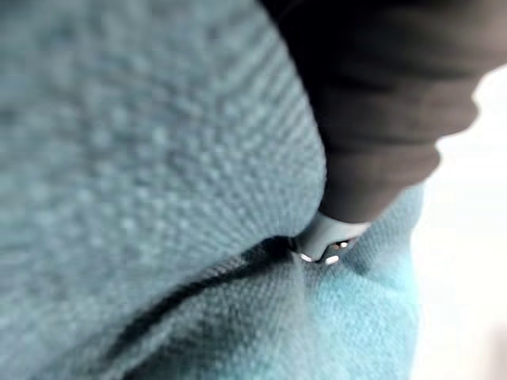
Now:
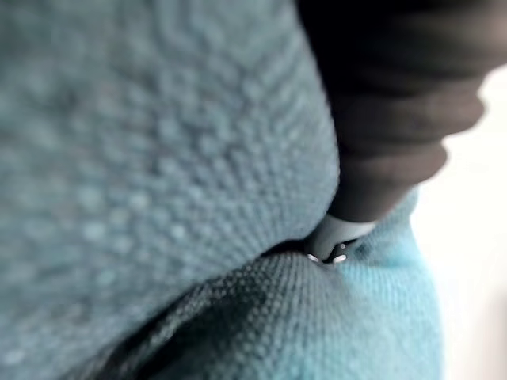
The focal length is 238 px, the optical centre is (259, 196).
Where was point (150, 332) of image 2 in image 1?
on the gripper
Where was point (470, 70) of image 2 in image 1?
on the gripper
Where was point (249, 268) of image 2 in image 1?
on the gripper
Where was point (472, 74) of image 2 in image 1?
on the gripper
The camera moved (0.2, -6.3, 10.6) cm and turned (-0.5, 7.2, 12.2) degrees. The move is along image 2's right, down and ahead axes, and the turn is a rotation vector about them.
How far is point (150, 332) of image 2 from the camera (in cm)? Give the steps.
Same point in image 1: it moves with the camera, so can't triangulate
Estimated depth ~ 5.1 cm
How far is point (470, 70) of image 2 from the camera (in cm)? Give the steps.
Same point in image 1: it moves with the camera, so can't triangulate
Estimated depth ~ 4.9 cm
